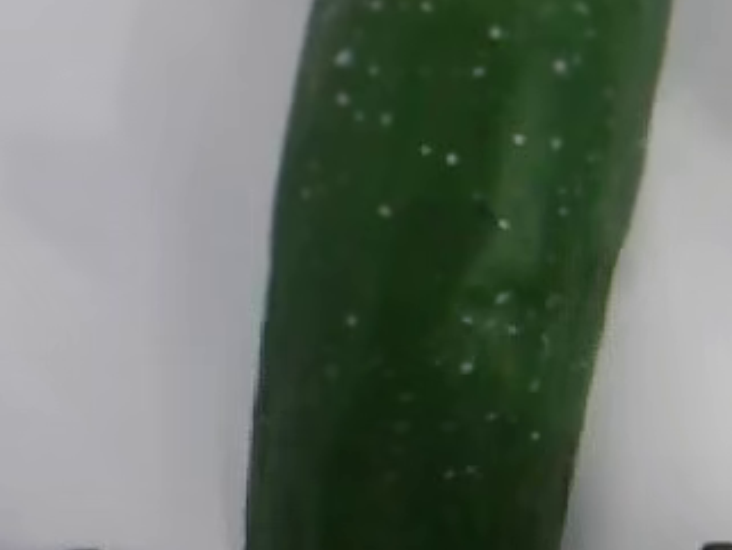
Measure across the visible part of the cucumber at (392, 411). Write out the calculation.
True span: about 4.3 cm
Edges: (257, 386), (578, 446)
Apparent span = sqrt((578 - 257)^2 + (446 - 386)^2) = 327 px
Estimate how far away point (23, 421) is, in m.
0.193
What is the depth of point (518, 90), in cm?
12.7
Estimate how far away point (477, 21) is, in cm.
12.5
